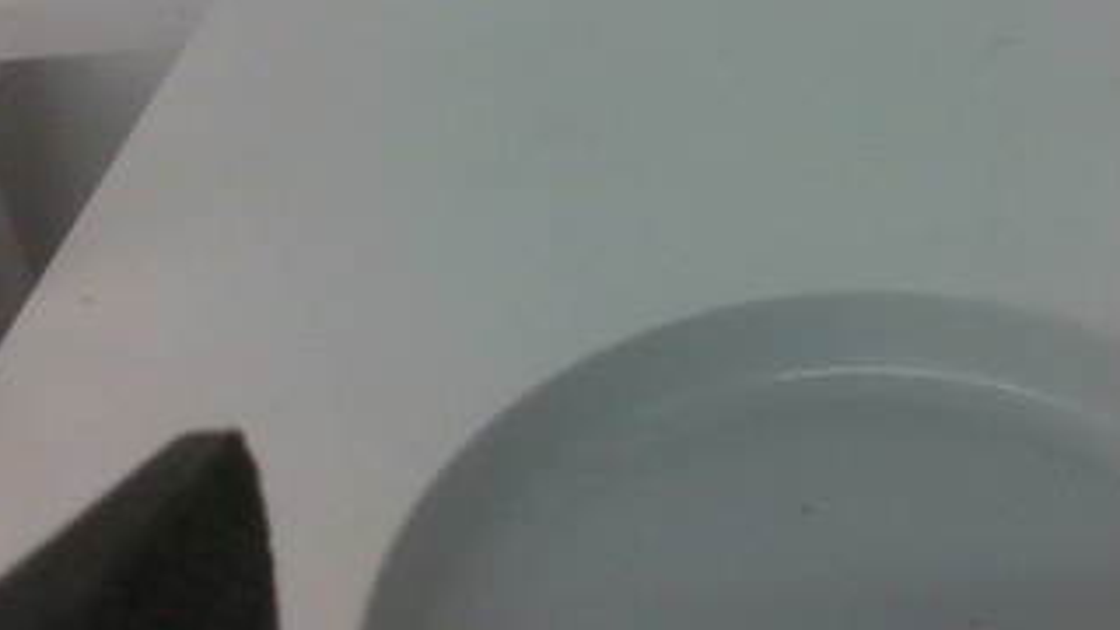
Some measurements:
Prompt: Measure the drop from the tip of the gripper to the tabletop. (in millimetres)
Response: 156

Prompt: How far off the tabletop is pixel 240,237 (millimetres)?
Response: 0

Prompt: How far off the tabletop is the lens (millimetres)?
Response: 239

